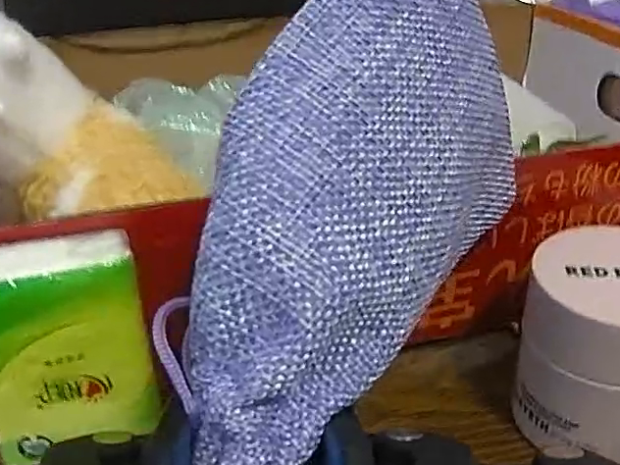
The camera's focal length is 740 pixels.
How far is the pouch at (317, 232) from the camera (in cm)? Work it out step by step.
Real span ≈ 4.8 cm
Edge pixels: (216, 177), (433, 296)
Span in pixels = sqrt((433 - 216)^2 + (296 - 177)^2) = 247 px
Depth = focal length * real span / span in pixels = 740 * 4.8 / 247 = 14.4 cm
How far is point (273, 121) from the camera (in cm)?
13.5
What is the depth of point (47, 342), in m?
0.180
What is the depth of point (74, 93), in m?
0.264
